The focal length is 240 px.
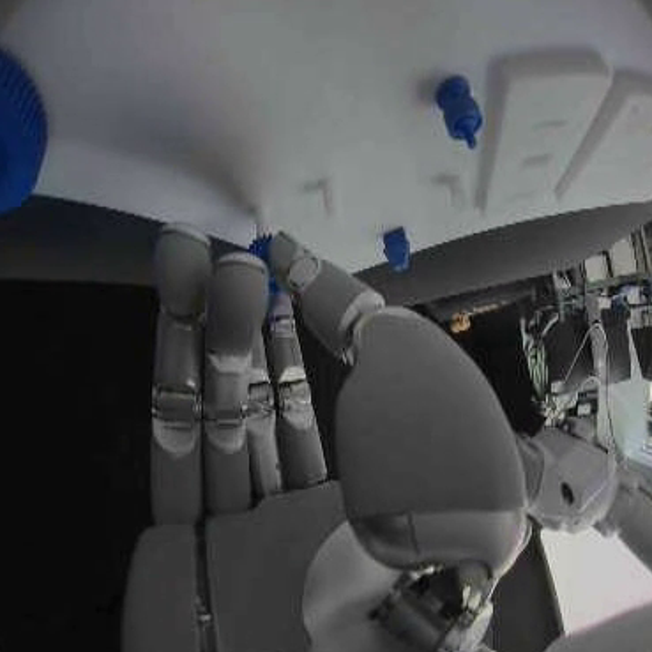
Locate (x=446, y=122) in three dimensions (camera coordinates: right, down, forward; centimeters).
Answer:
(4.3, -6.0, 6.9)

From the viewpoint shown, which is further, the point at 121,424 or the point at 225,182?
the point at 121,424

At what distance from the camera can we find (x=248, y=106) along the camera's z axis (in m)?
0.066

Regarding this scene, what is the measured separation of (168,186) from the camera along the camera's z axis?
0.087 meters

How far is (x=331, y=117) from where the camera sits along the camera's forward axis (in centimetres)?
7.8

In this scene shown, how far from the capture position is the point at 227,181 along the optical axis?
0.320 ft

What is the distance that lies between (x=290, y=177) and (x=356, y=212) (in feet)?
0.181

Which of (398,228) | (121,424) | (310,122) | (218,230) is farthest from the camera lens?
(121,424)

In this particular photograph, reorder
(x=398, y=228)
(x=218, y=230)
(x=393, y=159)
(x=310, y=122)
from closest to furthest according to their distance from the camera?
(x=310, y=122)
(x=393, y=159)
(x=218, y=230)
(x=398, y=228)

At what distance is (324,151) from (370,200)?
0.164 ft

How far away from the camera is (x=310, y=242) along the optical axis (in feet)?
0.585

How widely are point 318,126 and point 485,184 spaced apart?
107mm

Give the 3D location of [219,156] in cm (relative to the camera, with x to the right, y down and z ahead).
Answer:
(-4.3, -5.6, 8.3)

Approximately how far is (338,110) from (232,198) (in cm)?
6.3

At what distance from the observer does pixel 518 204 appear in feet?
0.456

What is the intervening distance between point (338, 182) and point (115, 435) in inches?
18.75

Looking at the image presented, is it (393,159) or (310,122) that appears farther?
(393,159)

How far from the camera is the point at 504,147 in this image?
0.282 feet

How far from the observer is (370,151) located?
98 millimetres

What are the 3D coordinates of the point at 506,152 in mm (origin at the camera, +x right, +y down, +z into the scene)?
(90, -71, 89)

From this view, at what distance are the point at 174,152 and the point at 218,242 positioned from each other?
0.287 feet

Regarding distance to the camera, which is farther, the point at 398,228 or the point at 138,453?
the point at 138,453

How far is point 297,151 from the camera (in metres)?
0.092
